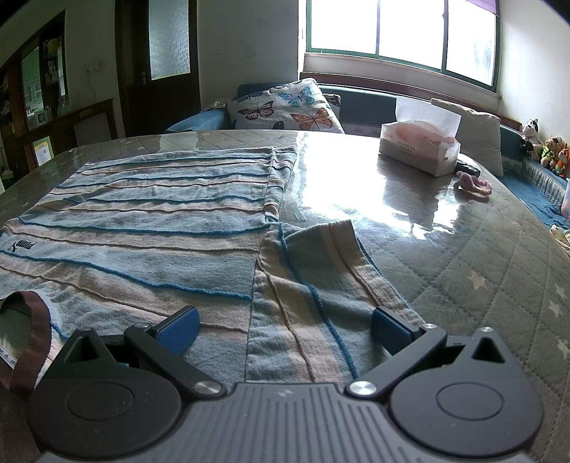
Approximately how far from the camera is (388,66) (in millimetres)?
1879

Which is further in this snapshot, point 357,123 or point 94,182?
point 357,123

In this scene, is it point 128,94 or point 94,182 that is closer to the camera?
point 94,182

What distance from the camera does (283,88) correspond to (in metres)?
1.470

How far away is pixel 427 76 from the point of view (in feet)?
6.003

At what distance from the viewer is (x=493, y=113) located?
1695 millimetres

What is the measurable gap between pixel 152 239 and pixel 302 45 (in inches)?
86.82

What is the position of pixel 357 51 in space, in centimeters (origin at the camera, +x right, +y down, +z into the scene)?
(68.2, -184.7, 195.5)

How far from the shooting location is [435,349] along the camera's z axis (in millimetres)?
70

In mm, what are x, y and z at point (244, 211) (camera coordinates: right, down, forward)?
(-41, -35, 261)

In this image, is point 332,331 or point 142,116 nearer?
point 332,331

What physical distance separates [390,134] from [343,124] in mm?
1416

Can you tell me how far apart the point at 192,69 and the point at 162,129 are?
0.685m

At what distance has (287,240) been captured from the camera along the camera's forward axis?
19.8 centimetres

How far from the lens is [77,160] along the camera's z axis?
1.626 feet

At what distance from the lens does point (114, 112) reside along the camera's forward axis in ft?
6.335

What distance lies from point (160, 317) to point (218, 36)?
2.155 metres
